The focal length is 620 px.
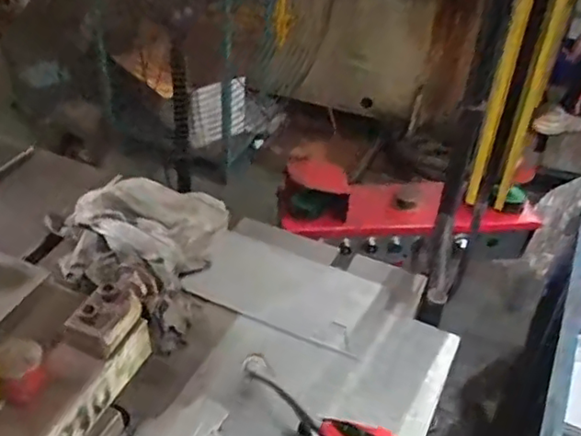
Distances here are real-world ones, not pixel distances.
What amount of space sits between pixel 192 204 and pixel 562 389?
0.806 m

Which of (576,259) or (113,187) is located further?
(576,259)

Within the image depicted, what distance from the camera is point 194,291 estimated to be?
80.4 centimetres

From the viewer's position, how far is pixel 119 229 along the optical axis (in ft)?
2.683

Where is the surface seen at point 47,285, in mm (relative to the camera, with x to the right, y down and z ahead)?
(-242, 67, 612)

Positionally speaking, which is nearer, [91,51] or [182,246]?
[182,246]

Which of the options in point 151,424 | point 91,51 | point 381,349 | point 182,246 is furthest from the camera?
point 91,51

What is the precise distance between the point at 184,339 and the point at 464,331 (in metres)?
1.604

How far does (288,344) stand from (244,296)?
94 mm

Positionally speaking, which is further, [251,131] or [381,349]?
[251,131]

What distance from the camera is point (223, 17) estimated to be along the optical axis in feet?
8.916

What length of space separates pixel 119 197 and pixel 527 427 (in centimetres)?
179.3

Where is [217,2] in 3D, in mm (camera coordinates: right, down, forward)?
(-308, -908, 2590)

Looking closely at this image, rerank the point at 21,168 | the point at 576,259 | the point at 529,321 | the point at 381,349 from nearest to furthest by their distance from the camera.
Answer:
the point at 381,349
the point at 21,168
the point at 576,259
the point at 529,321

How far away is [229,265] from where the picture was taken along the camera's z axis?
0.835 m

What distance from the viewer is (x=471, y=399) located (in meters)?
2.092

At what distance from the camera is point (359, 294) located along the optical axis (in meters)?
0.807

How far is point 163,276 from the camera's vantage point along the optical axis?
0.806 meters

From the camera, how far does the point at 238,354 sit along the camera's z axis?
29.55 inches

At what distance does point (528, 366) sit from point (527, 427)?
0.204 metres

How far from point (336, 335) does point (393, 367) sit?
0.078 metres

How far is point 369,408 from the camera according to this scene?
0.697 meters

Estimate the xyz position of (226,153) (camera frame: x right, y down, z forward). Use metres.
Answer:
(-0.290, -0.294, 2.795)
